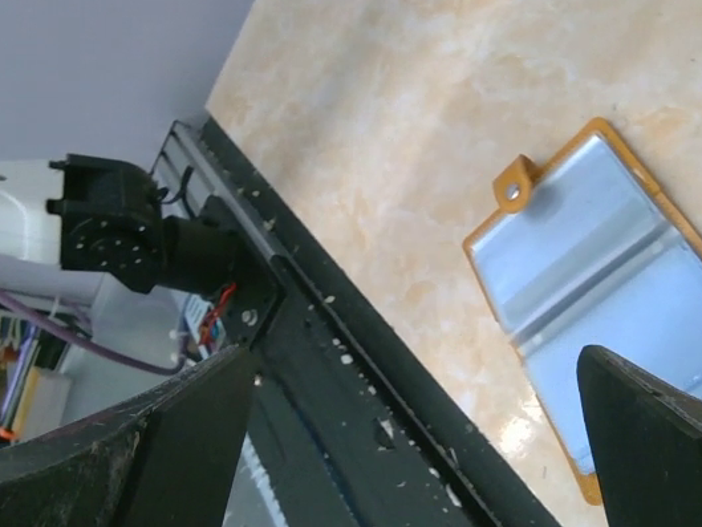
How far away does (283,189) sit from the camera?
0.520m

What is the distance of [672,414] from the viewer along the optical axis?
8.8 cm

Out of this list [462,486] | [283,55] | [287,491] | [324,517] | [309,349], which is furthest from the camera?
[283,55]

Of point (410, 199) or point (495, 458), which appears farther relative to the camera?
point (410, 199)

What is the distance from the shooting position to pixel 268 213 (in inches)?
21.86

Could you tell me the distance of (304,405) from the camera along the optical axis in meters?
0.413

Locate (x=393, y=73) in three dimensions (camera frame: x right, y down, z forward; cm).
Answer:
(3.3, -14.3, 43.5)

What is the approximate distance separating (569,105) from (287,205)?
0.933ft

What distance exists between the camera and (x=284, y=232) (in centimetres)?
52.4

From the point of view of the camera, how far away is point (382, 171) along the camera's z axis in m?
0.415

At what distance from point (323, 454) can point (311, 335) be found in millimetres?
89

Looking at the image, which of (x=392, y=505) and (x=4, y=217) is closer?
(x=392, y=505)

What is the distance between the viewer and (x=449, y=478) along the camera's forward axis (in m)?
0.306

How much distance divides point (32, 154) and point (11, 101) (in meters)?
0.063

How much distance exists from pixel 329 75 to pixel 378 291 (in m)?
0.221

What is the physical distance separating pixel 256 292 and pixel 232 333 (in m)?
0.044

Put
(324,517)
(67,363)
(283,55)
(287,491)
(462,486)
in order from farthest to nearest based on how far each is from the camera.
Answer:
1. (67,363)
2. (283,55)
3. (287,491)
4. (324,517)
5. (462,486)

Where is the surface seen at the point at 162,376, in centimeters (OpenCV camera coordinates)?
(-18.8, 11.5, 60.8)

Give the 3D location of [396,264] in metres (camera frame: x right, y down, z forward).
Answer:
(0.031, 0.001, 0.379)

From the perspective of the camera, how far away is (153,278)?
1.564ft

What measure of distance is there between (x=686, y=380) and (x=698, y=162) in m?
0.098

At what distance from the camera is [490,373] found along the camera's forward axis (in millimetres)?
299

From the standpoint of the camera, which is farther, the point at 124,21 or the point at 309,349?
the point at 124,21
